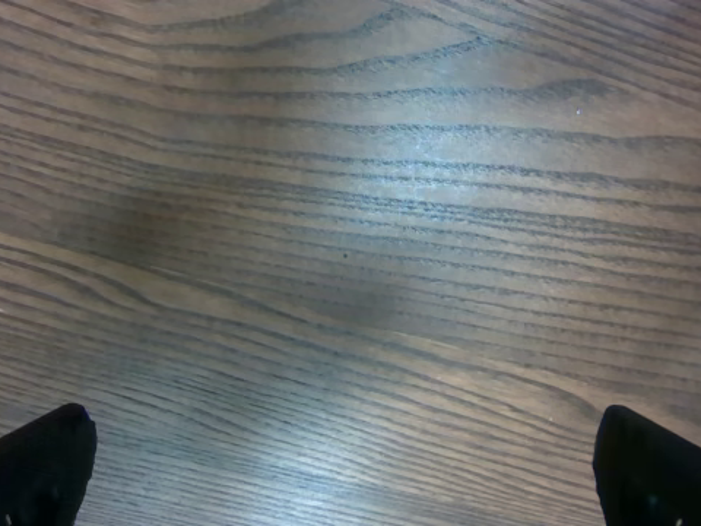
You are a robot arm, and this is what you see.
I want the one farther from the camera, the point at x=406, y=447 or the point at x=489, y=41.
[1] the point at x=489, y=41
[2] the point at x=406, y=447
2
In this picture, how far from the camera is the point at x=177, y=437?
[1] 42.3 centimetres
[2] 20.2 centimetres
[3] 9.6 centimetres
2
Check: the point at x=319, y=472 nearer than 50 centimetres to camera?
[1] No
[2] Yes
2
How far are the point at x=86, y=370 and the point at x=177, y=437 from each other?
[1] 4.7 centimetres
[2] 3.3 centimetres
1
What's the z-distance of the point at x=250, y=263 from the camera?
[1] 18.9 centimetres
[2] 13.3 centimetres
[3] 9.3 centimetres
1
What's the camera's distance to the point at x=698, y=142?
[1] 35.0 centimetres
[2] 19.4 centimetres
2
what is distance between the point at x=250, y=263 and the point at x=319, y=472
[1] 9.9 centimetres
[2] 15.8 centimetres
1
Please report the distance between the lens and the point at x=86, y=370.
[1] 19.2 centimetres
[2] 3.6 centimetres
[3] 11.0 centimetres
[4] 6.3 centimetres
1
